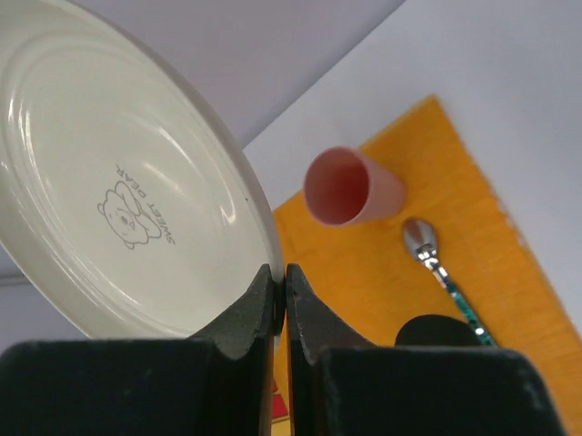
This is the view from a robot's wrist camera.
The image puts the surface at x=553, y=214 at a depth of 36cm.
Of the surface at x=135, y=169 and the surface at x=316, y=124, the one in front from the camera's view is the surface at x=135, y=169.
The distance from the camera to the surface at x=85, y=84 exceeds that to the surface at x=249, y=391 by 11cm.
